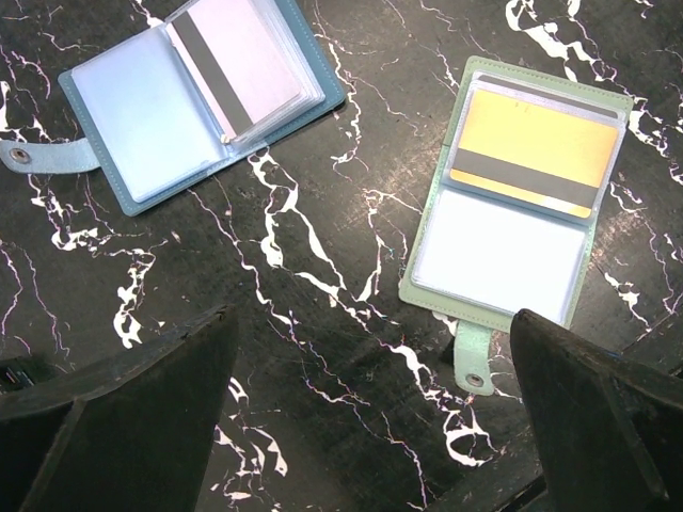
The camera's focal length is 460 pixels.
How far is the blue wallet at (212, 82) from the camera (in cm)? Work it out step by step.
True size: about 18.5 cm
Edges: (45, 173), (310, 29)
Apparent size = sqrt((310 - 45)^2 + (173 - 29)^2) = 302 px
Distance = focal length * true size / apparent size = 460 * 18.5 / 302 = 28.2 cm
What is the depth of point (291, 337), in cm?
29.0
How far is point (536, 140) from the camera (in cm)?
26.9
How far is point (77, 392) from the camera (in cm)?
7.8
